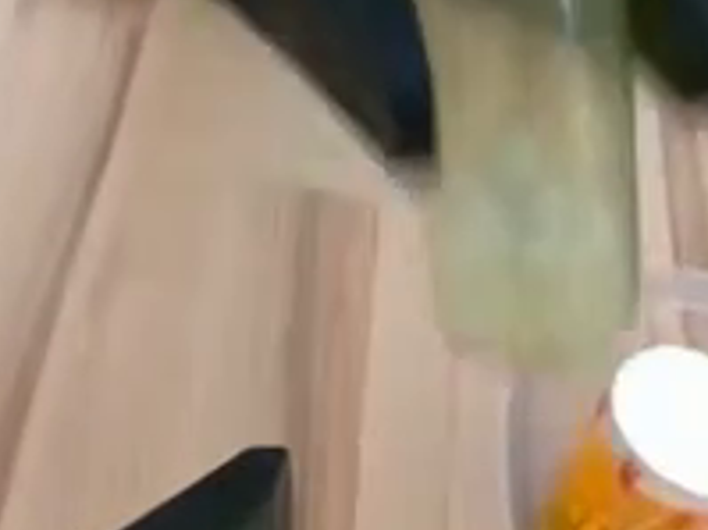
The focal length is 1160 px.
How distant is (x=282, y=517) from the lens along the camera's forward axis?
0.314ft

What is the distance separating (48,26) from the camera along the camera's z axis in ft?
1.37

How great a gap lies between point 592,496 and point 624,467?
22mm

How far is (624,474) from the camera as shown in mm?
278

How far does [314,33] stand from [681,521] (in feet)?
0.72

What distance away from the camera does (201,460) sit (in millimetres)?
323

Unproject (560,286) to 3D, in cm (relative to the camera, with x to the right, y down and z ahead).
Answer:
(1.8, 0.2, 9.7)

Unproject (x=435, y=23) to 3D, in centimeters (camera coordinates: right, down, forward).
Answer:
(0.6, -1.9, 9.0)

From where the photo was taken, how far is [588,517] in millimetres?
308

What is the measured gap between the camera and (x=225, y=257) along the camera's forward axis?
37.2 centimetres

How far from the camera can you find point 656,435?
0.905ft

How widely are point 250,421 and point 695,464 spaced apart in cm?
12.8

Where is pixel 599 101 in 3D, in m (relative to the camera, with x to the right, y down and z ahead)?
(0.020, -0.013, 0.091)

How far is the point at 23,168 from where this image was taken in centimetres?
37.3

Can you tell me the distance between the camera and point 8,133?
0.38 metres
